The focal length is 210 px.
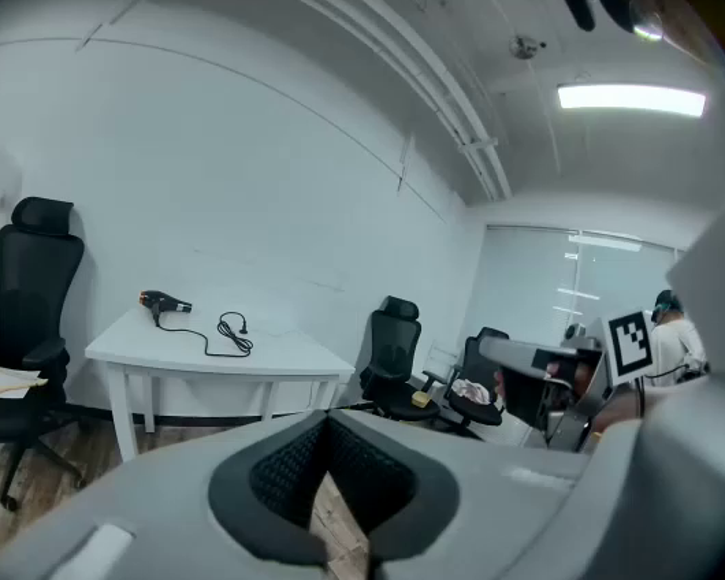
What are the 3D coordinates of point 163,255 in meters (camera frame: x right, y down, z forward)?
(-0.962, -0.199, 0.741)

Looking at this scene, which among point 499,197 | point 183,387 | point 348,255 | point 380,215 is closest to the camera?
point 183,387

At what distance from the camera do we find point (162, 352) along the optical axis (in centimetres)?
40.0

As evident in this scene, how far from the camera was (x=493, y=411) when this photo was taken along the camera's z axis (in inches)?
65.60

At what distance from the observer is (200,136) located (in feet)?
2.484

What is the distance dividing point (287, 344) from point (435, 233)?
199.6cm

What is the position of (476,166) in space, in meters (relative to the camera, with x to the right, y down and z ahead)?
(1.299, -1.392, 2.061)

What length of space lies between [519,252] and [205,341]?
3.068 metres

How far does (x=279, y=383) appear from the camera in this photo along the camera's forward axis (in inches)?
48.19

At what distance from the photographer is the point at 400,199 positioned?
180.1 centimetres

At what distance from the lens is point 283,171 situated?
110.2cm

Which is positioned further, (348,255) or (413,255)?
(413,255)

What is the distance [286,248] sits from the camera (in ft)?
3.887

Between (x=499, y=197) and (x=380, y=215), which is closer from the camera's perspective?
(x=380, y=215)

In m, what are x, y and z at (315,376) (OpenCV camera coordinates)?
(-0.176, 0.332, 0.728)

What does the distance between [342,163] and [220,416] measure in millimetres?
1912

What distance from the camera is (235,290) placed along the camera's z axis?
1013 mm

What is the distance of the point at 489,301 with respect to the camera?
241.3 centimetres

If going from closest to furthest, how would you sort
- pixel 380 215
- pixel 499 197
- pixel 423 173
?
pixel 380 215 → pixel 423 173 → pixel 499 197

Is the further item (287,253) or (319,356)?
(287,253)

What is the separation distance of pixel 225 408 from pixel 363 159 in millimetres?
2023

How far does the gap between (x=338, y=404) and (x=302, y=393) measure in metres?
0.462

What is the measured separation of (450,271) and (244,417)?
104.84 inches
